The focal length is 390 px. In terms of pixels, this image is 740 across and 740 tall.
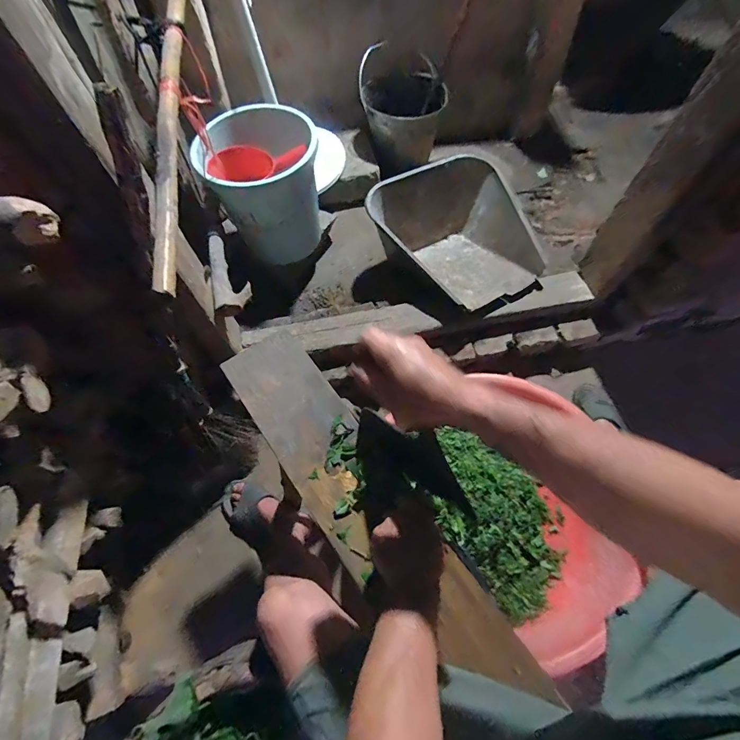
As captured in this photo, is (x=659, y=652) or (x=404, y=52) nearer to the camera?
(x=659, y=652)

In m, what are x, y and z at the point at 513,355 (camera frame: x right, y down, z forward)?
(0.419, -0.041, 1.125)

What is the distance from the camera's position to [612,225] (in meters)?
1.05

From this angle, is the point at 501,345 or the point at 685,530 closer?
the point at 685,530

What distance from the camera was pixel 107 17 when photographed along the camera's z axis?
815mm

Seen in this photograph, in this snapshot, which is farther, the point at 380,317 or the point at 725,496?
the point at 380,317

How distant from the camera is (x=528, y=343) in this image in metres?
1.11

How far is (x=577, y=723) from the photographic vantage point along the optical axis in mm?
430

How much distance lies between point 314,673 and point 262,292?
37.39 inches

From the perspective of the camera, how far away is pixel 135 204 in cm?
55.2

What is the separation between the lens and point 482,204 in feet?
4.27

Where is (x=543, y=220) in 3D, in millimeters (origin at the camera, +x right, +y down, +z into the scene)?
(707, -608, 1572)

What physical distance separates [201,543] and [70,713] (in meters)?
0.40

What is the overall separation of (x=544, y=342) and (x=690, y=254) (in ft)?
1.21

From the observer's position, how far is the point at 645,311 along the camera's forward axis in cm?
101.7

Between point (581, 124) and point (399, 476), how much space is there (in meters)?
2.19

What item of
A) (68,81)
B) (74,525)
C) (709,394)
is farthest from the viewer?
(709,394)

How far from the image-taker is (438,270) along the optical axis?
1224mm

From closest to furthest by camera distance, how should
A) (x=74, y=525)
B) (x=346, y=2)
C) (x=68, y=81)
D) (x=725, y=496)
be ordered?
(x=725, y=496) < (x=68, y=81) < (x=74, y=525) < (x=346, y=2)

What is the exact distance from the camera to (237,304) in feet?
2.85

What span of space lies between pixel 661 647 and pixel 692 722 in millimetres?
119

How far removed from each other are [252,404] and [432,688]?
461 millimetres

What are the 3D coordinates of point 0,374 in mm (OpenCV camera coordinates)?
(-436, 5, 455)
